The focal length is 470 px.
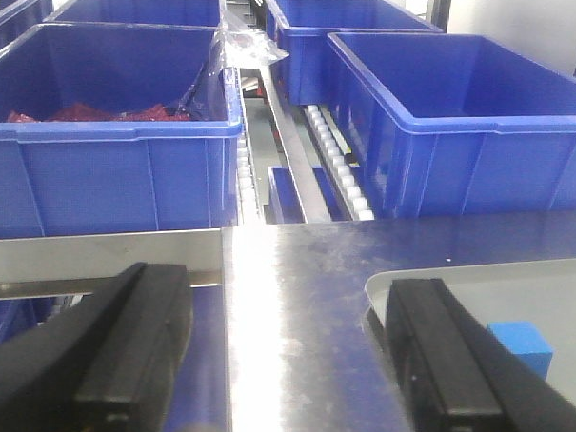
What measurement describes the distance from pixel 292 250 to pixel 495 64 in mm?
662

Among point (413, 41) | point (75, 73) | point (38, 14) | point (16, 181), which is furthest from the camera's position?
point (38, 14)

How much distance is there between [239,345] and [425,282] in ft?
1.069

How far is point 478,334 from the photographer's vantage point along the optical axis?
9.9 cm

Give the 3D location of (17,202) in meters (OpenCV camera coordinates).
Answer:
(-0.317, -0.016, 0.548)

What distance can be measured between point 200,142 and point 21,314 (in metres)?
0.793

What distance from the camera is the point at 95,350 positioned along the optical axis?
0.291ft

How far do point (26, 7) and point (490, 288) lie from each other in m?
1.095

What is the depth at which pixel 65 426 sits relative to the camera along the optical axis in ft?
0.259

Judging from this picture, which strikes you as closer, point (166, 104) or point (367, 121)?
point (367, 121)

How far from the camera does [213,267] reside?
0.651 m

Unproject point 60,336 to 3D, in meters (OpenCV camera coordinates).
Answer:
(-0.040, 0.021, 0.084)

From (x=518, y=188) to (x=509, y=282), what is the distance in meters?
0.188

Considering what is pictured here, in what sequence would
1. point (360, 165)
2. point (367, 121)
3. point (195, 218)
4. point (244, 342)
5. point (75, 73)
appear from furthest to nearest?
point (75, 73) > point (360, 165) > point (367, 121) > point (195, 218) > point (244, 342)

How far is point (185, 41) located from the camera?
0.920m

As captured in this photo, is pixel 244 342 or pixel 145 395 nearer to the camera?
pixel 145 395

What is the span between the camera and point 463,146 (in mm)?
603

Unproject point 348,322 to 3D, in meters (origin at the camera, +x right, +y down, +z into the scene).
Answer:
(0.057, 0.100, 0.452)

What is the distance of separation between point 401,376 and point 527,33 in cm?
106.7

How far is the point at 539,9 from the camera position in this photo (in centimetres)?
93.7

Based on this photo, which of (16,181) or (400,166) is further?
(400,166)

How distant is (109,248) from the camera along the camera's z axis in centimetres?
60.1

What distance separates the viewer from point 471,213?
2.171 feet
